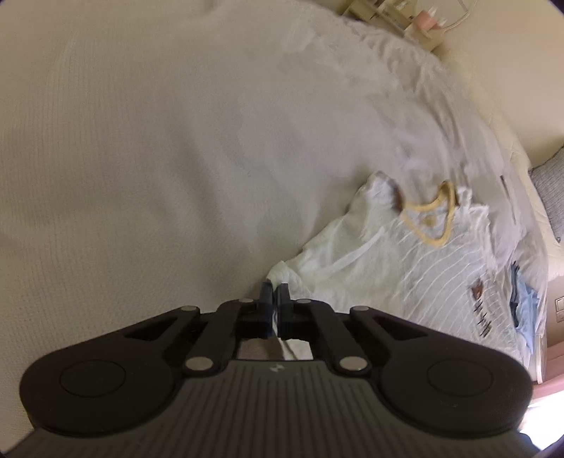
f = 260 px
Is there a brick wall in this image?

No

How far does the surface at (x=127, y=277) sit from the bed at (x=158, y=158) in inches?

About 3.7 inches

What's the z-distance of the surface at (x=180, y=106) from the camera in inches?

About 8.4 inches

